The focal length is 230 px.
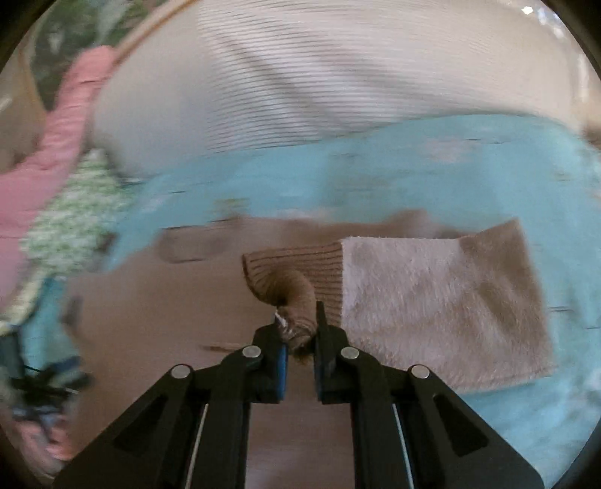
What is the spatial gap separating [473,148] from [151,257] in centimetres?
53.0

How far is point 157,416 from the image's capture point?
0.156 feet

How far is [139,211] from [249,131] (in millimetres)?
307

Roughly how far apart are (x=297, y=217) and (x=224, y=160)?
231 mm

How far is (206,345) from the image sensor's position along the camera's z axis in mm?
215

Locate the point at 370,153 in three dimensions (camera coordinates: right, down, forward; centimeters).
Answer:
(10.4, -14.6, 30.7)

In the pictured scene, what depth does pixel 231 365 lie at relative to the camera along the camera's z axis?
0.067 metres

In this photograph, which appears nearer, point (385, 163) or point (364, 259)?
point (364, 259)

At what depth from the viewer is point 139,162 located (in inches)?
17.94

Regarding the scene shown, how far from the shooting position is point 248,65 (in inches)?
12.59

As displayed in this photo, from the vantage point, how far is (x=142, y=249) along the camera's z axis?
0.361 metres

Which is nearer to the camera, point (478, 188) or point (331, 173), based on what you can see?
point (478, 188)

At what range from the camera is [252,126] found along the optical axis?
392 millimetres

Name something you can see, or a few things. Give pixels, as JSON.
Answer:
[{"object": "ribbed sleeve cuff", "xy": [296, 286]}]

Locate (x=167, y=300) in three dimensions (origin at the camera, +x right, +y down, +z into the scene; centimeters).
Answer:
(-17.1, 6.0, 26.6)

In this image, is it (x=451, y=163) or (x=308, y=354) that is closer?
(x=308, y=354)

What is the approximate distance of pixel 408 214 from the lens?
22.8 cm

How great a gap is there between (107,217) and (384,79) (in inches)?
27.90
